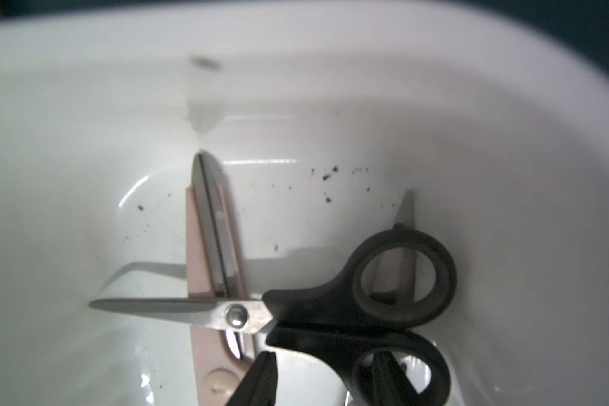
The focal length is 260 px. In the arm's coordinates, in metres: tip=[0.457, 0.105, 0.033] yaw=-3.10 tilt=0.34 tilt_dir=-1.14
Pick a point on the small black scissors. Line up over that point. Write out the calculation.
Small black scissors: at (339, 312)
Spot straight below the gripper: (329, 347)
Gap right in the picture ≈ 0.004 m
Gap up in the picture ≈ 0.025 m
Picture right, in the arm's axes = (cos(yaw), sin(yaw)) = (cos(-3.10), sin(-3.10)) = (-0.999, -0.042)
Picture up, in the arm's axes = (-sin(yaw), cos(yaw)) = (0.042, -0.999)
Move = gap right × picture right + gap up × picture up = 0.004 × (-0.999, -0.042) + 0.025 × (0.042, -0.999) = (-0.003, -0.025) m
Target = tip + move = (0.457, 0.105) + (-0.003, -0.025) = (0.454, 0.080) m
Distance to move = √((-0.003)² + (-0.025)²) = 0.025 m
Lined up to begin with (within 0.02 m)? 0.025 ≥ 0.02, so no
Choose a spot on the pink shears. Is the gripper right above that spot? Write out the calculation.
Pink shears: at (195, 251)
Spot straight below the gripper: (329, 347)
Gap right in the picture ≈ -0.050 m
Gap up in the picture ≈ 0.039 m
Picture right, in the arm's axes = (cos(yaw), sin(yaw)) = (cos(-3.10), sin(-3.10)) = (-0.999, -0.042)
Picture up, in the arm's axes = (-sin(yaw), cos(yaw)) = (0.042, -0.999)
Move = gap right × picture right + gap up × picture up = -0.050 × (-0.999, -0.042) + 0.039 × (0.042, -0.999) = (0.052, -0.037) m
Target = tip + move = (0.457, 0.105) + (0.052, -0.037) = (0.509, 0.068) m
Distance to move = √(0.052² + (-0.037)²) = 0.064 m
Lined up (within 0.02 m)? 0.064 ≥ 0.02, so no
